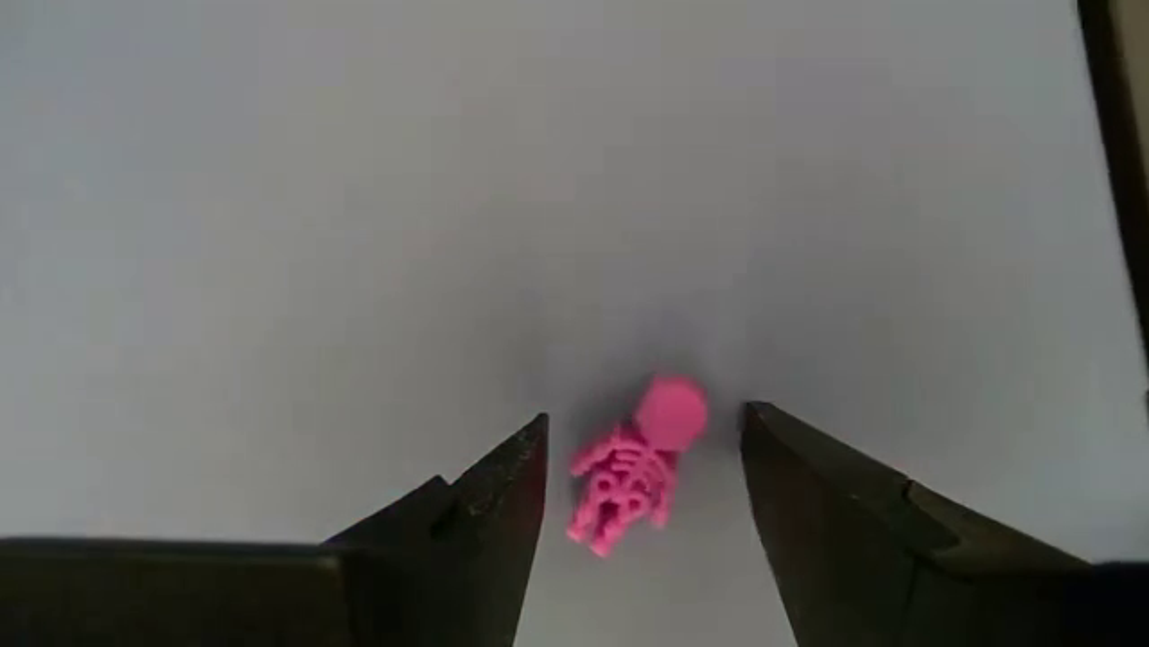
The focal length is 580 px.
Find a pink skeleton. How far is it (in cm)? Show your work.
Location: (629, 460)
Endpoints: (609, 437), (673, 501)
Size in the image = √((673 − 609)² + (501 − 437)²) = 91 px
Real size ≈ 1.6 cm
Distance from the camera = focal length × real size / size in the image = 580 × 1.6 / 91 = 10.2 cm
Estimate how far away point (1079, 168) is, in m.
0.100
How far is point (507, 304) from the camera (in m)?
0.110
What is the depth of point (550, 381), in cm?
11.3
